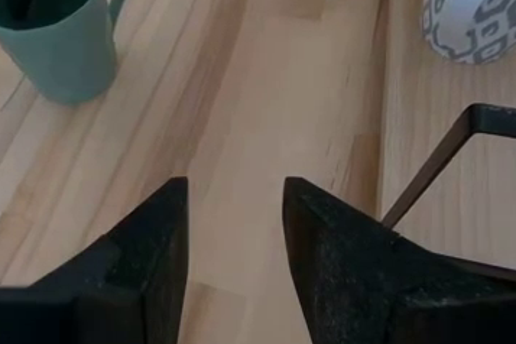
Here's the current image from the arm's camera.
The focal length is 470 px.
the green mug at (61,29) forward distance from tips along the gripper's pointing direction: 206 millimetres
required lateral move for the green mug at (61,29): Left
the green mug at (61,29) up/down offset (gripper frame): Up by 8 millimetres
